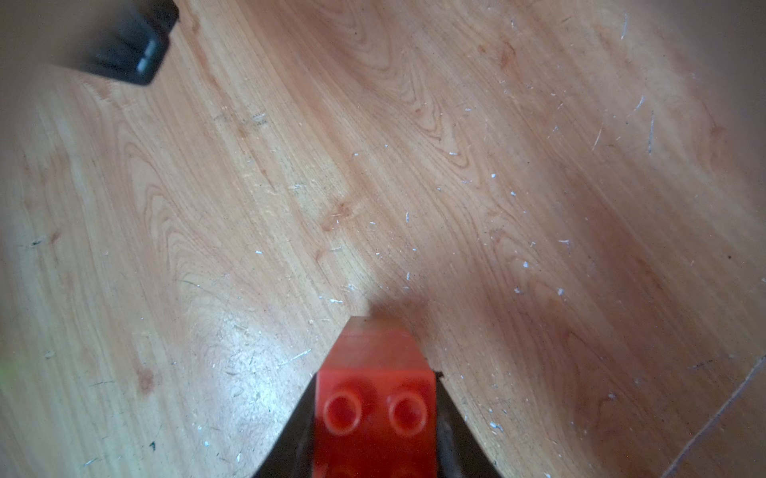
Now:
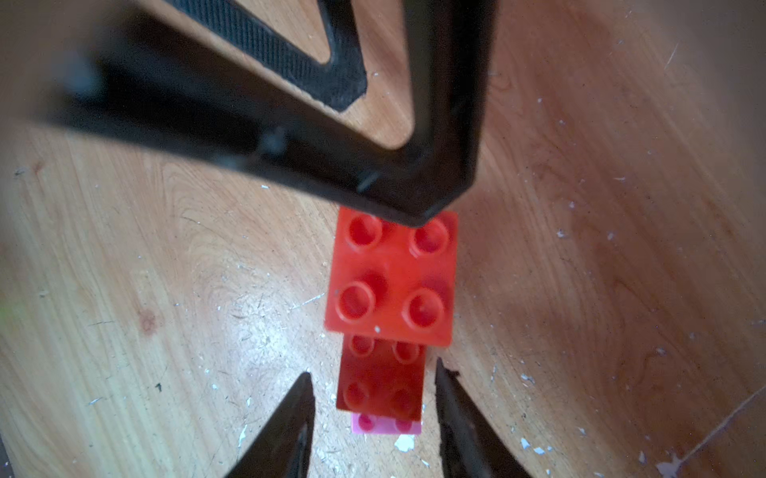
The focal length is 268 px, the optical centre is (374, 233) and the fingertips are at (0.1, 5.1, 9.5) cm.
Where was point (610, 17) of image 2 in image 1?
[545, 108]
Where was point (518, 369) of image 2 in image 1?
[486, 417]
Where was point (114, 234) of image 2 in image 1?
[120, 297]
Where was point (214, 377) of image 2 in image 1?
[207, 433]
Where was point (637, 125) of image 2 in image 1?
[575, 196]
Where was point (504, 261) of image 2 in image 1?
[470, 316]
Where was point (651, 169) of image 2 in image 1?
[589, 233]
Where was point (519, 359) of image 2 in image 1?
[487, 408]
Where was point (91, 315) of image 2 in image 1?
[92, 375]
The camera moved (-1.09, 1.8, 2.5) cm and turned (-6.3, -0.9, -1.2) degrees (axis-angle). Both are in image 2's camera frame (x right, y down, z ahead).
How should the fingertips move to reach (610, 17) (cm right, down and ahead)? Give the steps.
Same point in image 1: (545, 108)
Lens distortion: small
Corrected for the turn = (545, 108) rotated by (6.3, 0.9, 1.2) degrees = (565, 72)
Shift in y = 72 - 17 = 55 px
Pixels from centre = 72 - 233 = -161 px
Depth = (focal length · move down - pixels from centre · move ahead) / shift = (268 · 1.8 - (-161) · 2.5) / 55 = (482.4 - (-402.5)) / 55 = 884.9 / 55 = 16.1 cm
Right of the camera ≈ 14.2 cm
Down from the camera ≈ -12.1 cm
From the fingertips = (right, down, depth) - fingertips = (14.2, -12.1, 16.1) - (0.1, 5.1, 9.5) = (14.1, -17.2, 6.6) cm
If I closed now, would that point be between the fingertips? no
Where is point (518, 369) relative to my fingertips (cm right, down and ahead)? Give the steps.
Same point in image 1: (486, 417)
Lens distortion: small
Corrected for the turn = (486, 417) rotated by (6.3, 0.9, 1.2) degrees = (480, 380)
Shift in x = 480 - 518 = -38 px
Pixels from centre = 480 - 374 = 106 px
Depth = (focal length · move right - pixels from centre · move ahead) / shift = (268 · (-1.09) - 106 · 2.5) / (-38) = (-292.12 - 265) / (-38) = -557.12 / (-38) = 14.7 cm
Right of the camera ≈ 7.9 cm
Down from the camera ≈ 7.0 cm
From the fingertips = (right, down, depth) - fingertips = (7.9, 7.0, 14.7) - (0.1, 5.1, 9.5) = (7.8, 1.9, 5.2) cm
If I closed now, would that point be between the fingertips? no
